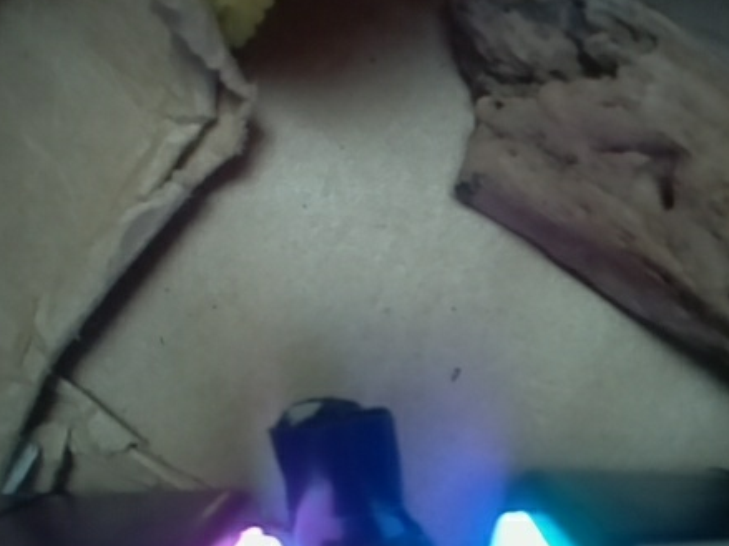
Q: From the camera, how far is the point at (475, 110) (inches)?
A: 2.3 in
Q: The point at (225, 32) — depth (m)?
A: 0.053 m
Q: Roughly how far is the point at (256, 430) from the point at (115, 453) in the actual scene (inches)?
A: 0.6 in
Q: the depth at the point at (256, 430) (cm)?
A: 5.6 cm
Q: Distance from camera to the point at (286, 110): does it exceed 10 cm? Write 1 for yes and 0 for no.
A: 0
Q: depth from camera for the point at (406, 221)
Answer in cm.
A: 5.9 cm
